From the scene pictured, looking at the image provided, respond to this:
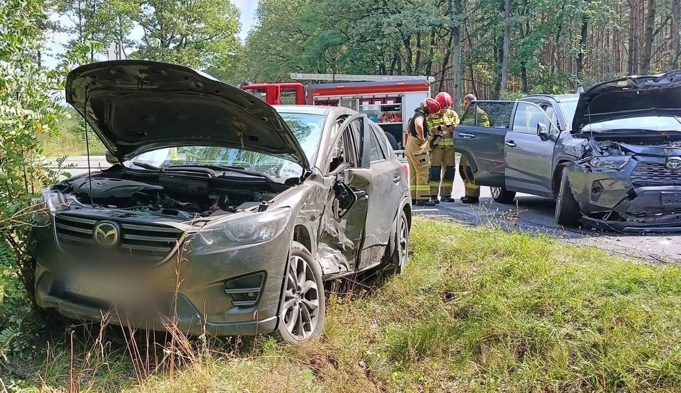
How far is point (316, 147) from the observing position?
13.3ft

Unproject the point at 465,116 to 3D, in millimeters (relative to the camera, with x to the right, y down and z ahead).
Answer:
(2140, -1381, 9586)

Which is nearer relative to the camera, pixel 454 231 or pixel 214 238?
pixel 214 238

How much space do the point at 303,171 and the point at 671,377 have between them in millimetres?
2481

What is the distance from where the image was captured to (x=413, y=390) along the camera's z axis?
3.27 meters

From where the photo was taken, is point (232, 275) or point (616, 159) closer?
point (232, 275)

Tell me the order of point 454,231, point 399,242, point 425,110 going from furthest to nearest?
point 425,110 > point 454,231 > point 399,242

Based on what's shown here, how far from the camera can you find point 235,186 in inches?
157

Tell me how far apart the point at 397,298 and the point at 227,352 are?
1.78 metres

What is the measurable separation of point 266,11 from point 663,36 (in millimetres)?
25712

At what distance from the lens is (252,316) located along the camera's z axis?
3051mm

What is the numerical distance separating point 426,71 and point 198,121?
33.2 meters

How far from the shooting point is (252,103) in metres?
3.38

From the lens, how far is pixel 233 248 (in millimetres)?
2965

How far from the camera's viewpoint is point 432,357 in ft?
12.0

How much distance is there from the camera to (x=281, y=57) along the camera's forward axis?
33594mm

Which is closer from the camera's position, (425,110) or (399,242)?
(399,242)

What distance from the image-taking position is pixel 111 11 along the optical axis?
99.0ft

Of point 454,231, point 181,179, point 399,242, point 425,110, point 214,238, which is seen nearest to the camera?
point 214,238

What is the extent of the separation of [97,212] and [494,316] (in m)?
2.67

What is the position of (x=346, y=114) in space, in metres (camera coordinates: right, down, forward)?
(0.05, -0.69, 4.66)

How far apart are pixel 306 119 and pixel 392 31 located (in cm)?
2608

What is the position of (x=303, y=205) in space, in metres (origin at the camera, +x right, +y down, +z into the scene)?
(-0.23, 0.05, 3.43)
